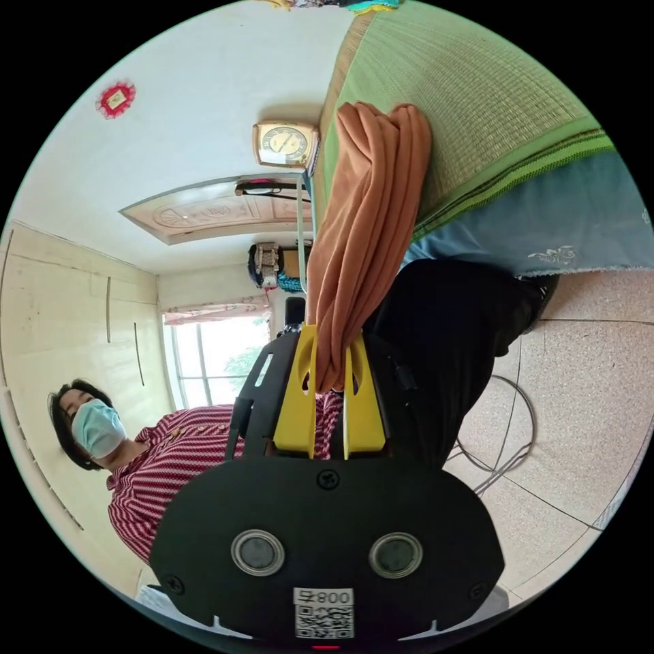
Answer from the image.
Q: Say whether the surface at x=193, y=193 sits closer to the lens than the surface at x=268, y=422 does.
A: no
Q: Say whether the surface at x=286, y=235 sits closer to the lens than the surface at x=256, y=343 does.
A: yes
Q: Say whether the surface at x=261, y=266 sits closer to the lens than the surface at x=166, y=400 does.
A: yes
